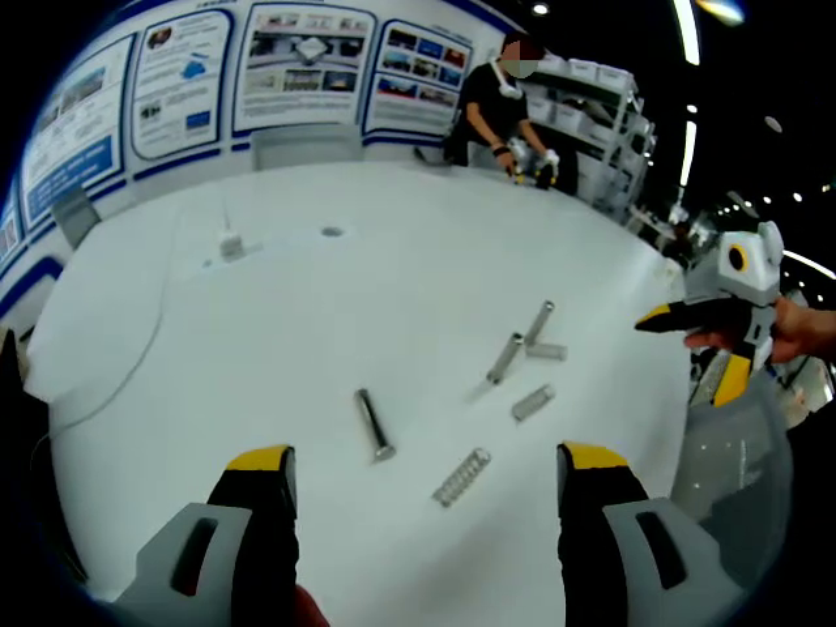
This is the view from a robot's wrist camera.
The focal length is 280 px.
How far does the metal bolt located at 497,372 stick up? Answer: About 5.6 cm.
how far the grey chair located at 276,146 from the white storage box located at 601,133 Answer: About 297.2 cm.
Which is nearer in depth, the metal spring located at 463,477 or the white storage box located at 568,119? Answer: The metal spring.
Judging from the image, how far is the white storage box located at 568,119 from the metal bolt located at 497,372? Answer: About 261.6 cm.
